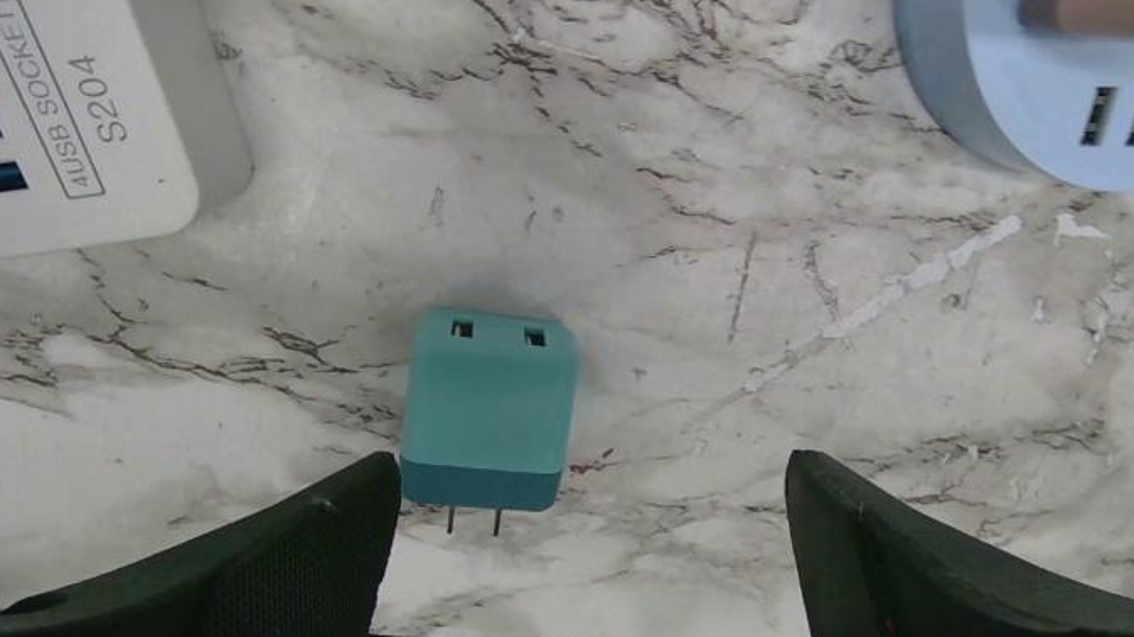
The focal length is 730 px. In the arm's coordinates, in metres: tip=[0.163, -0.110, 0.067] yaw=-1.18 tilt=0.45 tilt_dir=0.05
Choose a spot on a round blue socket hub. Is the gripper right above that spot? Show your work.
Round blue socket hub: at (1114, 113)
Going straight down, the gripper lands at: (574, 388)
Gap right in the picture ≈ 0.124 m
Gap up in the picture ≈ 0.065 m
Picture right, in the arm's axes = (cos(yaw), sin(yaw)) = (cos(-1.18), sin(-1.18)) = (0.381, -0.925)
Picture up, in the arm's axes = (-sin(yaw), cos(yaw)) = (0.925, 0.381)
Move = gap right × picture right + gap up × picture up = 0.124 × (0.381, -0.925) + 0.065 × (0.925, 0.381) = (0.107, -0.090) m
Target = tip + move = (0.163, -0.110) + (0.107, -0.090) = (0.270, -0.200) m
Distance to move = √(0.107² + (-0.090)²) = 0.140 m
Lined up (within 0.02 m)? 0.140 ≥ 0.02, so no
